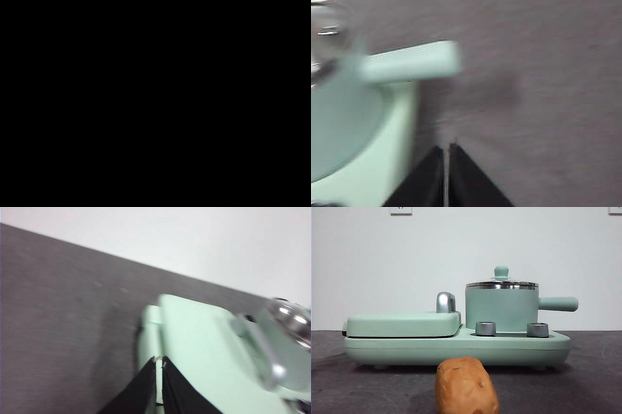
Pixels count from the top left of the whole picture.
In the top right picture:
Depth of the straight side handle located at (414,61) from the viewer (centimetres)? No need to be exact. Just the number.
35
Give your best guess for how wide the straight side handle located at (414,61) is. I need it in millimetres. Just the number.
28
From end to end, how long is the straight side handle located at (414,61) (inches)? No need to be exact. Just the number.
3
